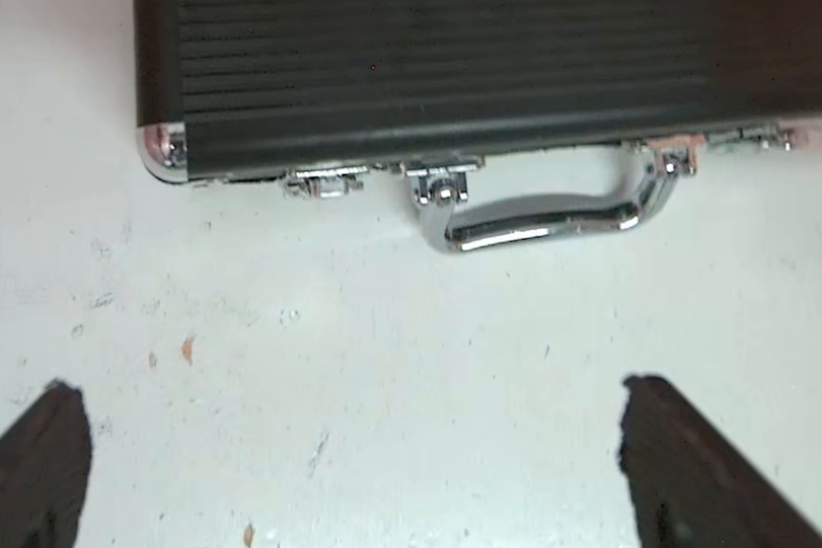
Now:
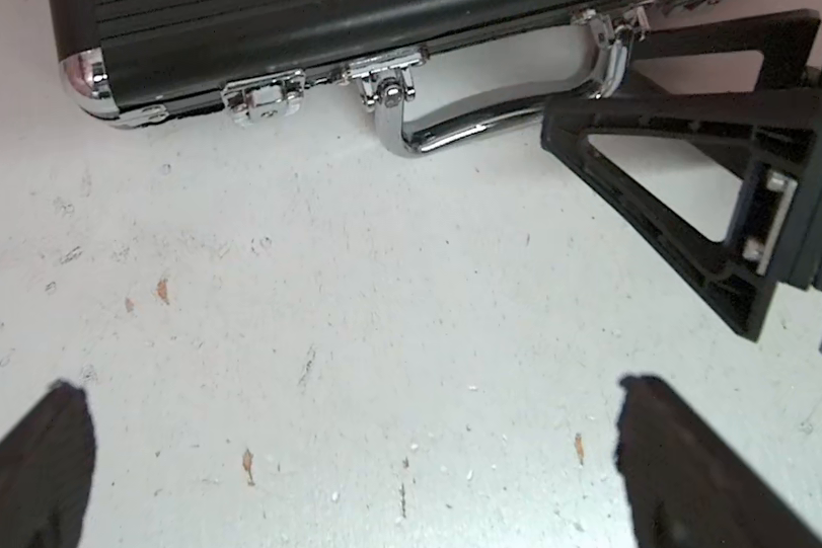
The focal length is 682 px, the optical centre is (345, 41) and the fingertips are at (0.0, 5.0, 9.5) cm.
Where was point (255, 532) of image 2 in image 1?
out of view
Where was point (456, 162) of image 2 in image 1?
[489, 264]
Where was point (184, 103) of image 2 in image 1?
[246, 177]
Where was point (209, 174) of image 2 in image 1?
[248, 238]
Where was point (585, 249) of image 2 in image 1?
[599, 369]
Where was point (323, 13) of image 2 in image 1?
[401, 117]
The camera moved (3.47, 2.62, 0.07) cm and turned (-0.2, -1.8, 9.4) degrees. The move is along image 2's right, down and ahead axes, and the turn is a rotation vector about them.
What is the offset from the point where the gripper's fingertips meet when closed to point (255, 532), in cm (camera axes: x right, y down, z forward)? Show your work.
In image 1: out of view, so can't triangulate
Estimated depth ≈ 23.3 cm
Right of the camera ≈ -3.1 cm
Down from the camera ≈ 15.8 cm
Offset = (right, down, depth) - fingertips = (-3.1, 15.8, 23.3) - (0.0, 5.0, 9.5) = (-3.1, 10.8, 13.8) cm
If I closed now, would that point be between the fingertips? no
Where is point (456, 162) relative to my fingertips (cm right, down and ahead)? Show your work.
In image 1: (489, 264)
Lens distortion: small
Without the rotation = (489, 264) rotated by (0.2, 1.8, -9.4) degrees = (546, 235)
Parallax in x = 546 - 456 = 90 px
Pixels from centre = 546 - 345 = 201 px
Depth = (focal length × move right - pixels from centre × move ahead) / parallax = (682 × 3.47 - 201 × 0.07) / 90 = (2366.54 - 14.07) / 90 = 2352.47 / 90 = 26.1 cm
Right of the camera ≈ 4.3 cm
Down from the camera ≈ 4.3 cm
Offset = (right, down, depth) - fingertips = (4.3, 4.3, 26.1) - (0.0, 5.0, 9.5) = (4.3, -0.7, 16.6) cm
If I closed now, would that point be between the fingertips? no
